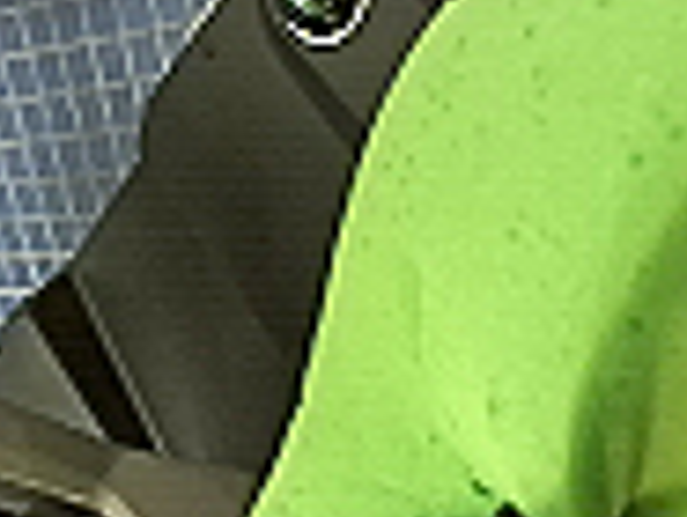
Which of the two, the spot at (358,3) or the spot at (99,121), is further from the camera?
spot at (99,121)

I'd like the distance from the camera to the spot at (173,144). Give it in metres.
0.439

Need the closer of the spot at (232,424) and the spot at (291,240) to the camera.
spot at (291,240)

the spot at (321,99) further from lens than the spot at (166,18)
Nope.

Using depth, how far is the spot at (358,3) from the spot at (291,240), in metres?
0.141

